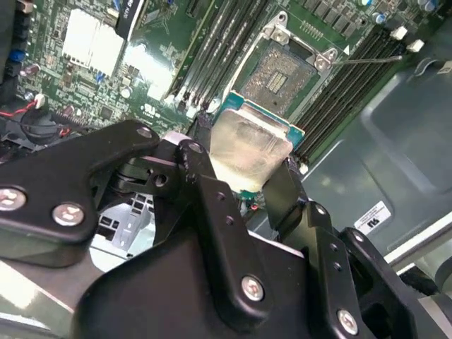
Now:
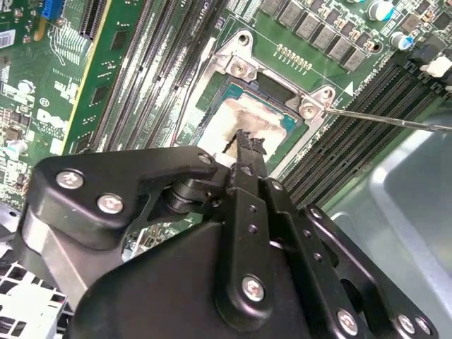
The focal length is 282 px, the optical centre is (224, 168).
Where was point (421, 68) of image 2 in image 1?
[390, 34]
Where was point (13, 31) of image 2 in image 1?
[158, 10]
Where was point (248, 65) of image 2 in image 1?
[284, 33]
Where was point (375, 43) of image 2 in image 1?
[362, 20]
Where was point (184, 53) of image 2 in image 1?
[245, 26]
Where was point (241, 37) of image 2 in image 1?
[280, 16]
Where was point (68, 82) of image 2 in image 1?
[168, 45]
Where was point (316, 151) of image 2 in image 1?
[324, 93]
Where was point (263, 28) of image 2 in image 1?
[294, 10]
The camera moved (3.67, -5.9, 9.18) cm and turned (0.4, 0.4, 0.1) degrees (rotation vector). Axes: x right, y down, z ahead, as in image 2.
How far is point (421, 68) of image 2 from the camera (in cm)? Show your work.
Same point in image 1: (390, 34)
Lens distortion: small
Corrected for the turn = (390, 34) rotated by (-0.4, -0.4, -0.1) degrees = (387, 37)
Shift in x = 387 − 421 = -34 px
Pixels from centre = 387 − 224 = 163 px
Depth = (focal length × move right − pixels from centre × move ahead) ÷ shift = (282 × 3.67 − 163 × 9.18) ÷ (-34) = (1034.94 − 1496.34) ÷ (-34) = -461.4 ÷ (-34) = 13.6 cm
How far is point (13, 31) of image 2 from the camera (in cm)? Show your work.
Same point in image 1: (158, 10)
Lens distortion: small
Corrected for the turn = (158, 10) rotated by (-0.4, -0.4, -0.1) degrees = (156, 12)
Shift in x = 156 − 13 = 143 px
Pixels from centre = 156 − 224 = -68 px
Depth = (focal length × move right − pixels from centre × move ahead) ÷ shift = (282 × 3.67 − (-68) × 9.18) ÷ 143 = (1034.94 − (-624.24)) ÷ 143 = 1659.18 ÷ 143 = 11.6 cm
